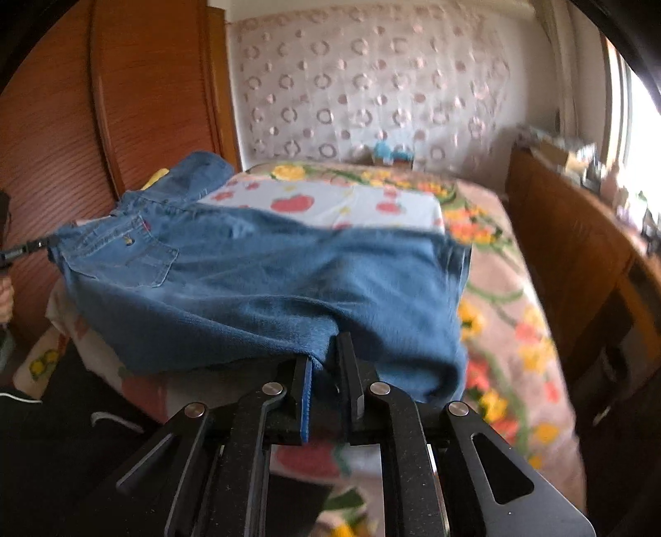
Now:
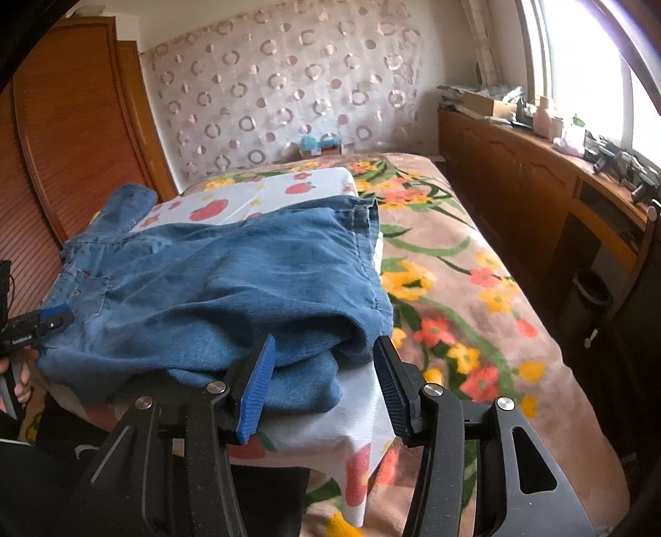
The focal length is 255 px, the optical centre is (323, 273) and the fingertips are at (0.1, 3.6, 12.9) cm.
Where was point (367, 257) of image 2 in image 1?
[455, 303]
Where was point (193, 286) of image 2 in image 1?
[296, 284]
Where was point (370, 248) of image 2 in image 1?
[458, 295]
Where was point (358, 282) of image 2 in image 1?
[449, 326]
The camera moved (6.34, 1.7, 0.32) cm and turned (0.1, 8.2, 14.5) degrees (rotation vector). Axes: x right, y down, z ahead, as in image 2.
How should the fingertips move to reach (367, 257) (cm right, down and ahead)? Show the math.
In image 1: (455, 303)
Lens distortion: too large to triangulate
Depth ≈ 24.3 cm
Right of the camera = (x - centre x) × depth / focal length = (367 - 323) × 24.3 / 255 = 4.2 cm
Down from the camera = (y - centre y) × depth / focal length = (257 - 273) × 24.3 / 255 = -1.5 cm
From the fingertips = (right, down, depth) - fingertips = (4.2, -1.5, 24.3) - (0.1, 3.6, 12.9) = (4.1, -5.1, 11.4) cm
Would closing now pinch that exact spot? no
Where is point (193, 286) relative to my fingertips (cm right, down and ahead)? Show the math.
In image 1: (296, 284)
Lens distortion: too large to triangulate
Depth ≈ 19.0 cm
Right of the camera ≈ -10.6 cm
Down from the camera ≈ 1.1 cm
From the fingertips = (right, down, depth) - fingertips = (-10.6, 1.1, 19.0) - (0.1, 3.6, 12.9) = (-10.7, -2.5, 6.1) cm
Would closing now pinch that exact spot? no
